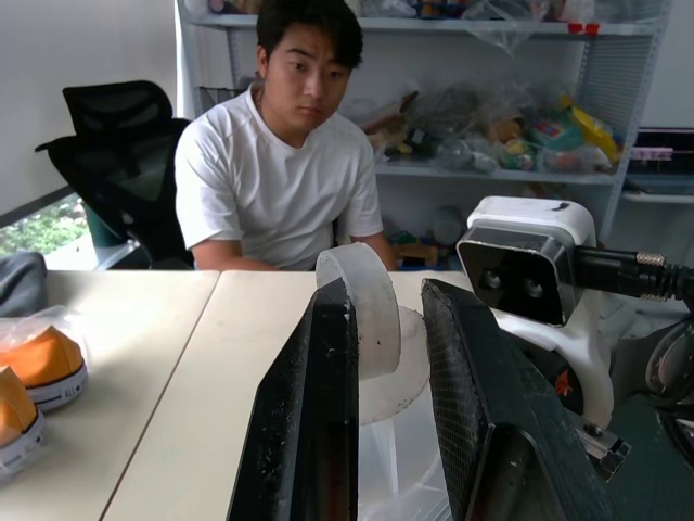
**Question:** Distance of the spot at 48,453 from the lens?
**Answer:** 349 millimetres

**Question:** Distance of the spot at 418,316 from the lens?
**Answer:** 105 millimetres

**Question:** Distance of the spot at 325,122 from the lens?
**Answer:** 952 millimetres

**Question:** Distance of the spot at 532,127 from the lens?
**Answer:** 1596 millimetres

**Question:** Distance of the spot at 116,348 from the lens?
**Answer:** 476 millimetres

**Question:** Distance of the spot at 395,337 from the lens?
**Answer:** 96 millimetres

